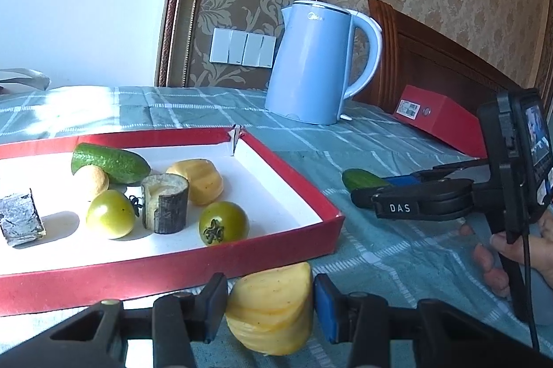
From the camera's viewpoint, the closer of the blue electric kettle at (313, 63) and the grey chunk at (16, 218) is the grey chunk.
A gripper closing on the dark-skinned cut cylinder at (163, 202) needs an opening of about 3.2 cm.
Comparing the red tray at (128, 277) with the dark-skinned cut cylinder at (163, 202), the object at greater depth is the dark-skinned cut cylinder.
